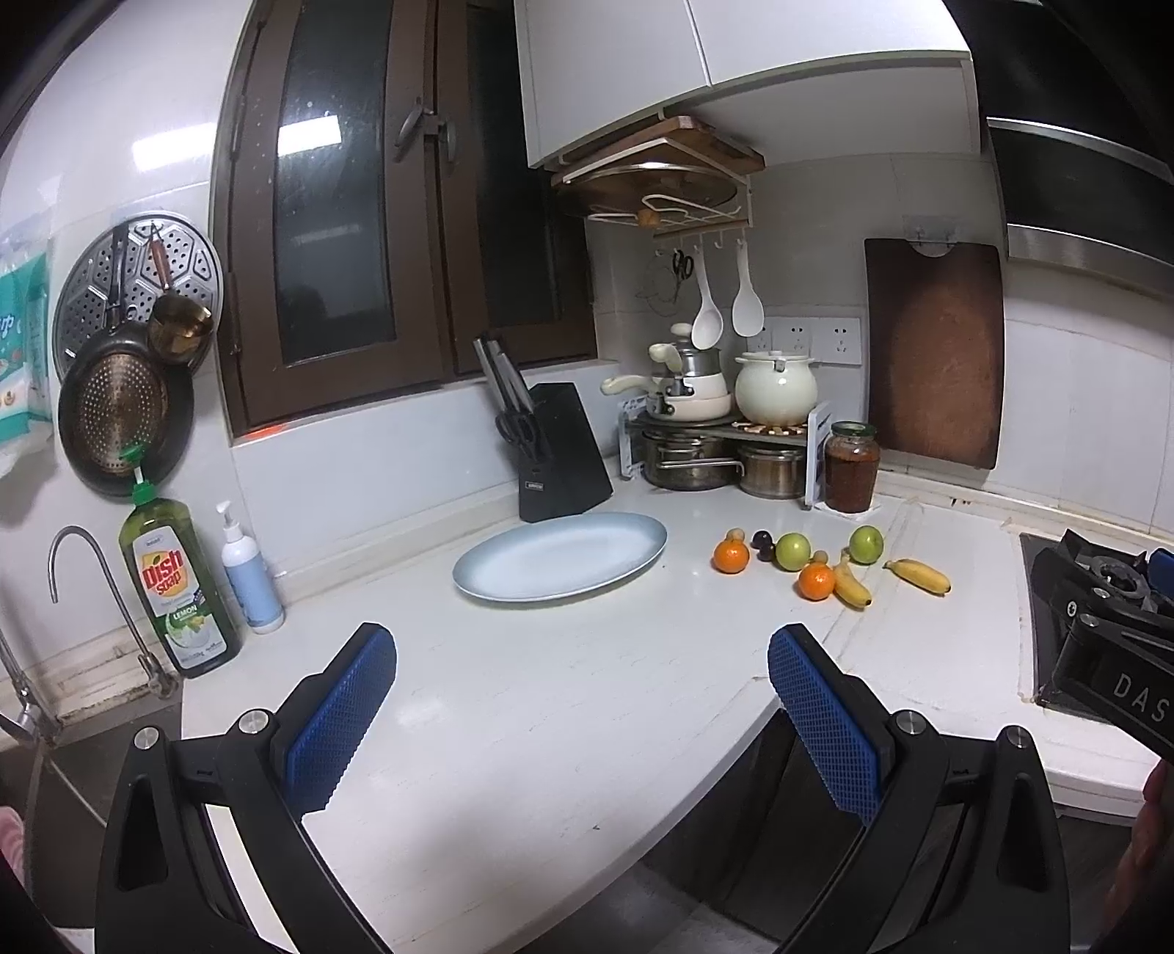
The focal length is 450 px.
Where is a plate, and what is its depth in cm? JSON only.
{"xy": [577, 555], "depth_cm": 65.6}
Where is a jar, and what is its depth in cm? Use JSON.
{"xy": [850, 452], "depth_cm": 64.3}
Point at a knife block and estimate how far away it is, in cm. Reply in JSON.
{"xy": [569, 481], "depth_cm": 76.8}
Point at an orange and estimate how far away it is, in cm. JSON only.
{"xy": [817, 581], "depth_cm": 46.7}
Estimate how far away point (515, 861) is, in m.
0.23
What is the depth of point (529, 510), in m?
0.79
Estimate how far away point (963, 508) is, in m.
0.61
